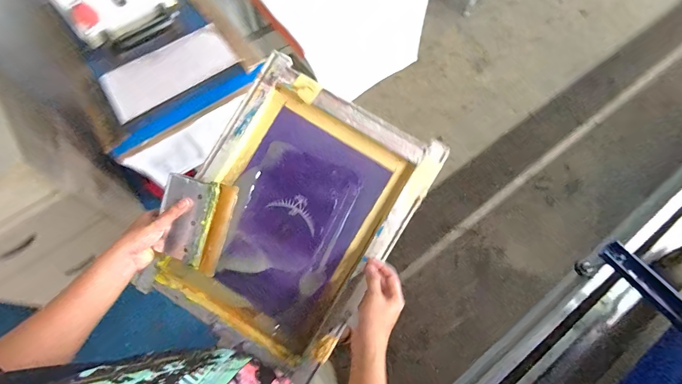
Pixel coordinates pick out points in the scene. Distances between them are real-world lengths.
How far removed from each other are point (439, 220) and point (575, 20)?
1477 millimetres

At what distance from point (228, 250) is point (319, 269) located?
0.176 metres

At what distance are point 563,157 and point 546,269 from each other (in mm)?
637

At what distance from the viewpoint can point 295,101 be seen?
2.157 ft

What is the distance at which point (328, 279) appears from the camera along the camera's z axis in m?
0.639

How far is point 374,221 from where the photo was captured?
0.645m

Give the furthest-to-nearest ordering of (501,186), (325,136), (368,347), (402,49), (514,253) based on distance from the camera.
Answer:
(501,186) > (514,253) > (402,49) > (325,136) > (368,347)

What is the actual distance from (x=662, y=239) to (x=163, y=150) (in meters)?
1.101

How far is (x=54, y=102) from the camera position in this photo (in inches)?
50.04

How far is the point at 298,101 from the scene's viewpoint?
0.658 metres

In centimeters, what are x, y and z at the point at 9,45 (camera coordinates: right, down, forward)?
(-114.7, -50.6, 114.7)

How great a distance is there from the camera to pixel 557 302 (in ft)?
2.232

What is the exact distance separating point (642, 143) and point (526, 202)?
0.530 m

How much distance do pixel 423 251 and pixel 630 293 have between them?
92.2cm

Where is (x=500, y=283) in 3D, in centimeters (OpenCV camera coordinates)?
(63.5, 36.4, 141.5)

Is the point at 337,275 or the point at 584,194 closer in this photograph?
the point at 337,275

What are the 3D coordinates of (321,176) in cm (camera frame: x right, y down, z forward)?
(-3.8, -2.9, 65.3)

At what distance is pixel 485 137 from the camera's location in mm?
1794

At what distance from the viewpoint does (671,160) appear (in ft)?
4.735

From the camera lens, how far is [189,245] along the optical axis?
0.584m

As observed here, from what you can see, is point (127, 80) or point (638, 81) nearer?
point (127, 80)

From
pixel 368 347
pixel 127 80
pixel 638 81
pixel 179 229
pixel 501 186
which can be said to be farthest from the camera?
pixel 638 81

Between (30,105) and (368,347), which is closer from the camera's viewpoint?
(368,347)
